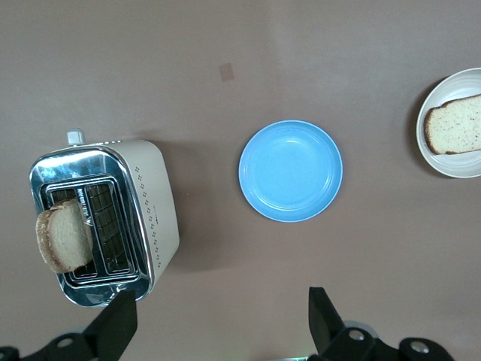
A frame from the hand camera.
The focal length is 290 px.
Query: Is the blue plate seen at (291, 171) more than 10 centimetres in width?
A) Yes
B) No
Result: A) Yes
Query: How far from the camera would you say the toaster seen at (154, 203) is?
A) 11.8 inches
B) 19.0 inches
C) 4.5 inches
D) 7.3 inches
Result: B) 19.0 inches
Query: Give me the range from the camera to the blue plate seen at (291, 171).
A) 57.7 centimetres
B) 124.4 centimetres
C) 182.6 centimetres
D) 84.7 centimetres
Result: A) 57.7 centimetres
